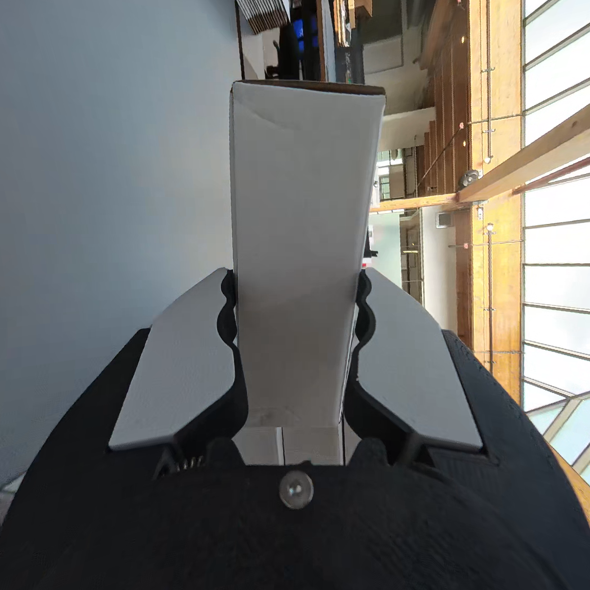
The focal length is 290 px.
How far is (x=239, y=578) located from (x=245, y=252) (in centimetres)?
9.5

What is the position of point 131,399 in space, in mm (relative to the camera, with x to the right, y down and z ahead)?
(-39, 25, 70)

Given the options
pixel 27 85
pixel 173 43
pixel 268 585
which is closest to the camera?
pixel 268 585

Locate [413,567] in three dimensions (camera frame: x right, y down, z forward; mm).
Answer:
(17, 39, 43)

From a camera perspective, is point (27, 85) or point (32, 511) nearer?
point (32, 511)

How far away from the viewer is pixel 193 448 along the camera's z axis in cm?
6.7

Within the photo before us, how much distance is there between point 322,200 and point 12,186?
23.9 cm

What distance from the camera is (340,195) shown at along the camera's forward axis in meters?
0.108

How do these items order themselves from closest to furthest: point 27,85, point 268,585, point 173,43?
point 268,585 → point 27,85 → point 173,43

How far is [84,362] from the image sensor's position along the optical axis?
25.7cm

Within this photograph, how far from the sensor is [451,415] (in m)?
0.066

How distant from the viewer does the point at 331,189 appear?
10.7cm

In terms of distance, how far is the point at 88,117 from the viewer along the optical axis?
10.46 inches

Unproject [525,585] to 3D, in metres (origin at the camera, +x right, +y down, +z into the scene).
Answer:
(0.032, 0.040, 0.041)

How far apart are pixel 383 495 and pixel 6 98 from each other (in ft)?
1.056

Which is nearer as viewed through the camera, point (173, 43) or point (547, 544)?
point (547, 544)

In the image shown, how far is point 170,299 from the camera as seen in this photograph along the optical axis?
37.2 cm

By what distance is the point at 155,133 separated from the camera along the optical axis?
35.4cm

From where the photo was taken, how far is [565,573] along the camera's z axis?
0.045 m

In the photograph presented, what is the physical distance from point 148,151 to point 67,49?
10.5cm

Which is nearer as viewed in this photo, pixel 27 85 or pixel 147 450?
pixel 147 450

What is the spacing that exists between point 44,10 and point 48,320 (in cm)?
25.2

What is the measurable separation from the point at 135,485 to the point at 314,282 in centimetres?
8.7
